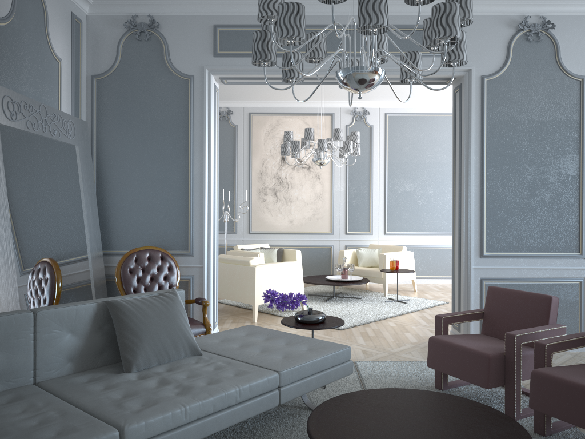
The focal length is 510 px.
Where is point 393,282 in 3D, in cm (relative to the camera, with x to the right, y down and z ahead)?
(132, 93, 660)

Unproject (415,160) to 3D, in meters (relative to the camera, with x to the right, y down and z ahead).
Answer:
(1.86, -0.76, 7.66)

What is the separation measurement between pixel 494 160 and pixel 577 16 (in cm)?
131

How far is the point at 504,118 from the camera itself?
4017 mm

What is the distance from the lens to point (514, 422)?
2097mm

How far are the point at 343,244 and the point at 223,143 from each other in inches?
93.5

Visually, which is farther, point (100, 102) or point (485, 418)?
point (100, 102)

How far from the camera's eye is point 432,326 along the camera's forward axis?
485cm

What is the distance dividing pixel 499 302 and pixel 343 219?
4546mm

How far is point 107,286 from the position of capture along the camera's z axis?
405 centimetres

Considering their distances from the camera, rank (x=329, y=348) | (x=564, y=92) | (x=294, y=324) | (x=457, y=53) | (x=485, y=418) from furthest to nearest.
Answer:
1. (x=564, y=92)
2. (x=294, y=324)
3. (x=329, y=348)
4. (x=457, y=53)
5. (x=485, y=418)

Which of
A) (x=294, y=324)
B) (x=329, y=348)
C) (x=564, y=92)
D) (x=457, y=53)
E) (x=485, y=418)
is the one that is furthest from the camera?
(x=564, y=92)

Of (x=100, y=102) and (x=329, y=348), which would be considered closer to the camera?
(x=329, y=348)

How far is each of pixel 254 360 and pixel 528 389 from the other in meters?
1.75

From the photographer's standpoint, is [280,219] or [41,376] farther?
[280,219]

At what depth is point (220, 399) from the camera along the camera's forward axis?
2.05m

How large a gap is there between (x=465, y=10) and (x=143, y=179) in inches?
109

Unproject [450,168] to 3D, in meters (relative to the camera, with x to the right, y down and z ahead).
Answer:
(2.39, -0.64, 7.65)

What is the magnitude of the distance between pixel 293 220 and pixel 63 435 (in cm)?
610

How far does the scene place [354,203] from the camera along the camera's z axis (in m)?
7.67

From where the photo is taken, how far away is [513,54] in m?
4.02

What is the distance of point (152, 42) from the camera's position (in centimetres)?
405

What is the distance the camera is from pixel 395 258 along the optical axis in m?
6.12
